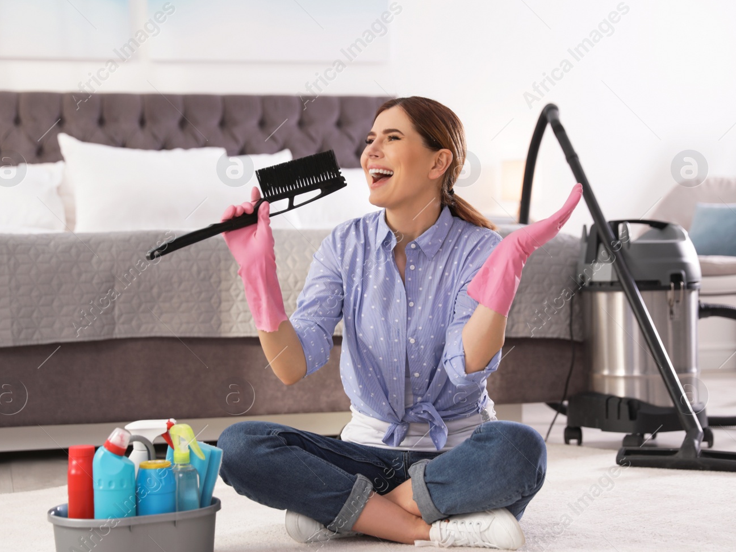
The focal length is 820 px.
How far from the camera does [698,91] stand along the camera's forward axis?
15.0ft

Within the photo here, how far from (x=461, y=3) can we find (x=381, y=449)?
10.6 feet

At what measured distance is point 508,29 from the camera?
4251 millimetres

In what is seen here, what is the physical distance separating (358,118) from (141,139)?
102 cm

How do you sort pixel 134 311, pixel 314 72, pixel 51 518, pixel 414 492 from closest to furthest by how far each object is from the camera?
pixel 51 518 → pixel 414 492 → pixel 134 311 → pixel 314 72

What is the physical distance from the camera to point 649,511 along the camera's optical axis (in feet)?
5.24

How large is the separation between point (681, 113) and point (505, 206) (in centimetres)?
123

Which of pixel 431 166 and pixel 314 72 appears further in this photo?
pixel 314 72

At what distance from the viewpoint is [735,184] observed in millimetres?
4335

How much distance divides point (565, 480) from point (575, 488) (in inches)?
2.8

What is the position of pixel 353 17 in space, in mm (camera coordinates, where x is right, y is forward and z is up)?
(-72, 4029, 1268)

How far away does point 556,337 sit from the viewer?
233 cm

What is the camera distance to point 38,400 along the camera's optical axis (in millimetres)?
2065

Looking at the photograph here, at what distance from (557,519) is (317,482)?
19.5 inches

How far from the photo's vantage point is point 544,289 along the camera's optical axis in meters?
2.29

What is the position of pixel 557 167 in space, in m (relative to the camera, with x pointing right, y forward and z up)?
(1.00, 4.35, 0.57)

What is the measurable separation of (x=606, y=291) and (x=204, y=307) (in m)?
1.09

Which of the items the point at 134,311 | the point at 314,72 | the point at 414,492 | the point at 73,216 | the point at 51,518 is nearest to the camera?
the point at 51,518

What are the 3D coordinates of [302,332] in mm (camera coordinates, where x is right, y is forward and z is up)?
(-111, 1395, -97)

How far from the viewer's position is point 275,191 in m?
1.38

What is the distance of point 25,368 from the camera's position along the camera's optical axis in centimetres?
206

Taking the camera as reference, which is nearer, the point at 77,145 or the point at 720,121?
the point at 77,145

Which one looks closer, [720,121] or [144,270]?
[144,270]
